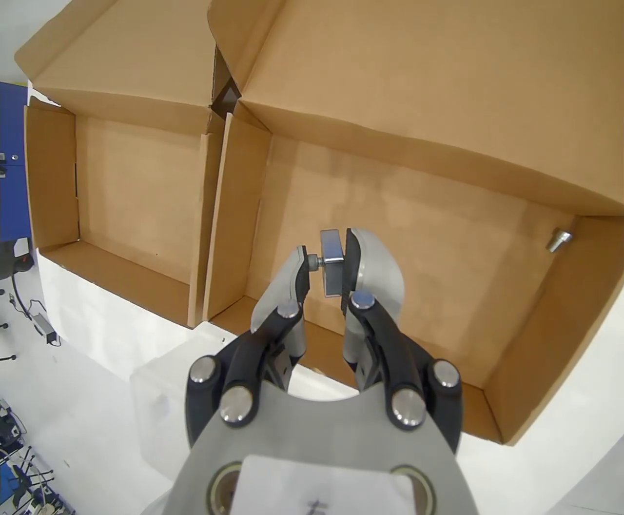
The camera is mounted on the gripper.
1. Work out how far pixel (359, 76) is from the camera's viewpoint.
Around 16.6 centimetres.
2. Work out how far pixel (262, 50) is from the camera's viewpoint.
Around 17.9 centimetres.
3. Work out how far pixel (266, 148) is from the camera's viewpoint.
Around 24.2 centimetres.
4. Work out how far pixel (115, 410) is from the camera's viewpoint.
Around 46.8 centimetres.
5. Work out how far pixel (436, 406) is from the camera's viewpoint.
Around 6.2 centimetres.
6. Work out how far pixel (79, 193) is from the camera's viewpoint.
Around 34.7 centimetres.
